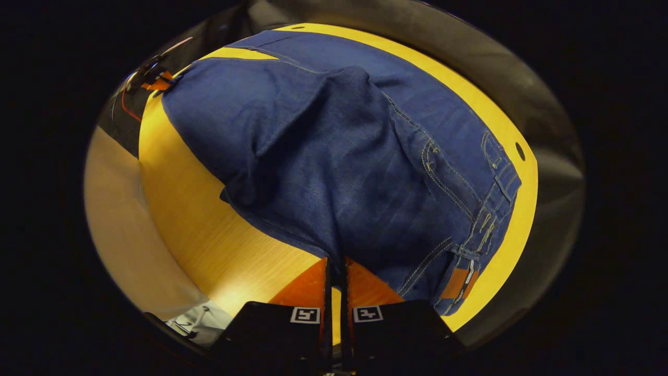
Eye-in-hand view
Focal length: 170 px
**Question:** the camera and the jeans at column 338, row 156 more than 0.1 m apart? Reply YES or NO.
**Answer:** YES

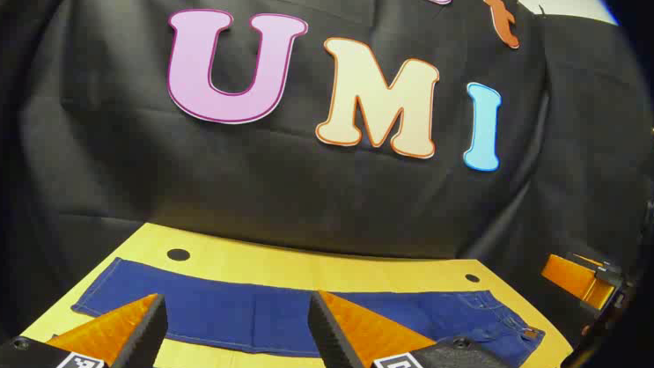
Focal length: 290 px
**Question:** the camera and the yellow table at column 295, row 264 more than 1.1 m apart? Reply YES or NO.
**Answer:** NO

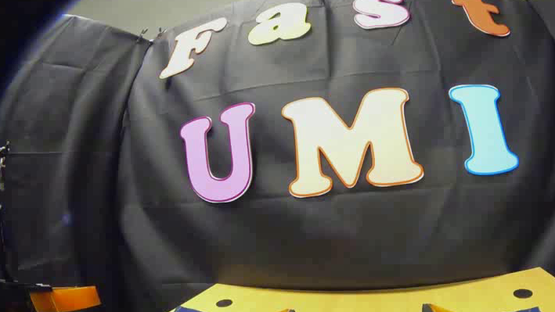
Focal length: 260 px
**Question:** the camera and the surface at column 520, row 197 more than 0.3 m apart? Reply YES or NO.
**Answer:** YES

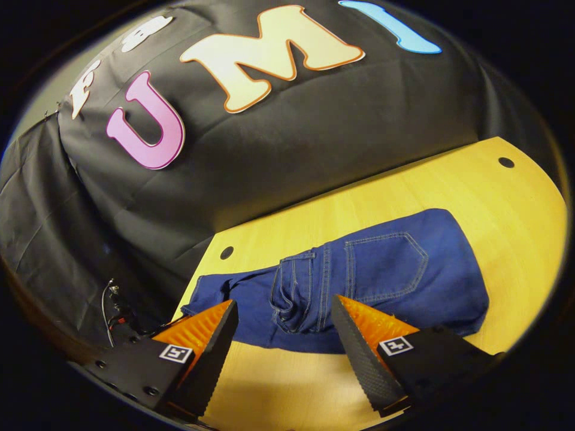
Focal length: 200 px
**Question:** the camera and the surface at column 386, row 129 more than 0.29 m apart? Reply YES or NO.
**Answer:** YES

